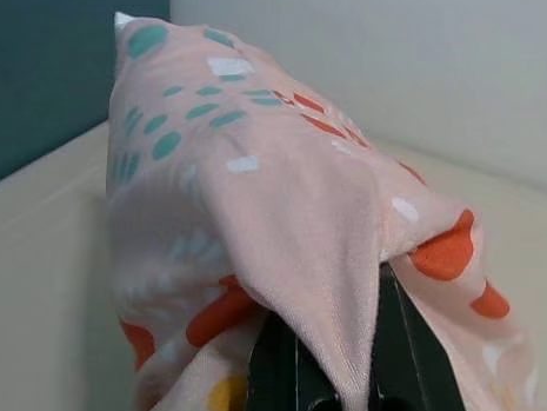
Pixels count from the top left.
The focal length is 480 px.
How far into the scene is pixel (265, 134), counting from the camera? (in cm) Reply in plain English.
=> 12 cm from the camera.
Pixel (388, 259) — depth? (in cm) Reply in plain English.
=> Around 9 cm.
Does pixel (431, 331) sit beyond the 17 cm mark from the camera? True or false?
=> false
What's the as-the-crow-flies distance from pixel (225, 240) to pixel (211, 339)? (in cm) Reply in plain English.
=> About 2 cm, straight-line.
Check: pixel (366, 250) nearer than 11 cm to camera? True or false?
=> true
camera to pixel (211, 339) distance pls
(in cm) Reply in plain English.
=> It's 9 cm away.
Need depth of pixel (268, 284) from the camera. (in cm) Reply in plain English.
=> Roughly 8 cm.
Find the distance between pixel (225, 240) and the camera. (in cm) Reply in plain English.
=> Maybe 9 cm.
